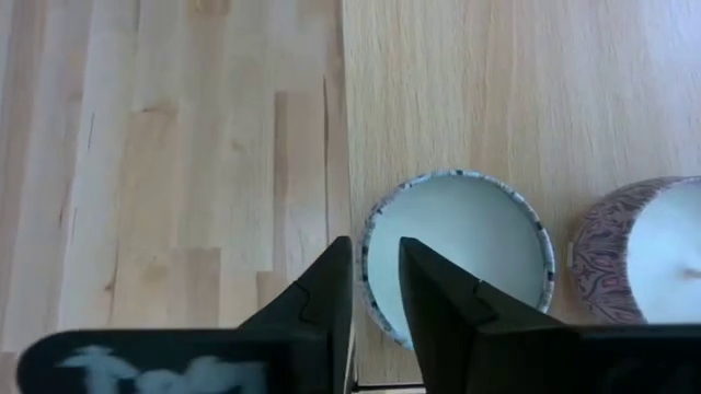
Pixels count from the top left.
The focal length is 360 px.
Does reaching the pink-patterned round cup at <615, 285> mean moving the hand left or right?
right
